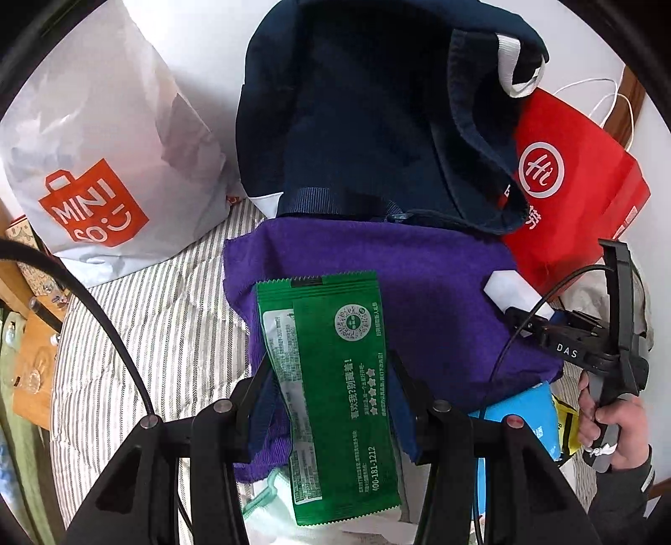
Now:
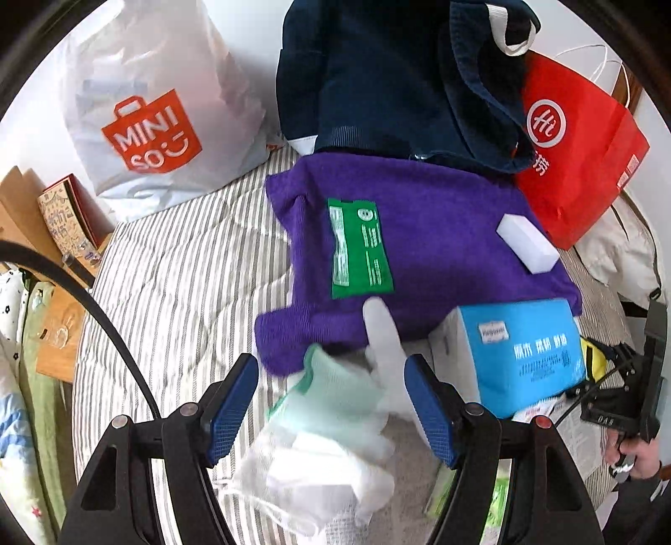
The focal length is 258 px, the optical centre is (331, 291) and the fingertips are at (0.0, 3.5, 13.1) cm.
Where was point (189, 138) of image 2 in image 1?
[131, 211]
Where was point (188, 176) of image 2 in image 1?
[136, 248]
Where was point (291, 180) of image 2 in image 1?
[248, 258]
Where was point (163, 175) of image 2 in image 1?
[110, 247]
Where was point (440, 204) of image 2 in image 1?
[414, 267]
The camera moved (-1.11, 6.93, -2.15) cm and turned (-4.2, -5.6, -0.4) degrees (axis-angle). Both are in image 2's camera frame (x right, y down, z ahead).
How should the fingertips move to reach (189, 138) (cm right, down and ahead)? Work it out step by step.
Match in image 1: (131, 211)
Lens distortion: too large to triangulate
Depth by eye: about 19.1 cm
Right of the camera: about -13.9 cm
Down from the camera: about -14.9 cm
Offset = (right, down, depth) - fingertips = (-13.9, -14.9, 19.1) - (0.0, 3.5, 13.1) = (-13.9, -18.4, 6.0) cm
Between the fingers? no
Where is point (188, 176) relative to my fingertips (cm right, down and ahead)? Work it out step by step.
Match in image 1: (136, 248)
Lens distortion: too large to triangulate
Depth by eye: about 23.4 cm
Right of the camera: about -16.0 cm
Down from the camera: about -12.9 cm
Offset = (right, down, depth) - fingertips = (-16.0, -12.9, 23.4) - (0.0, 3.5, 13.1) = (-16.0, -16.4, 10.3) cm
Between the fingers? no
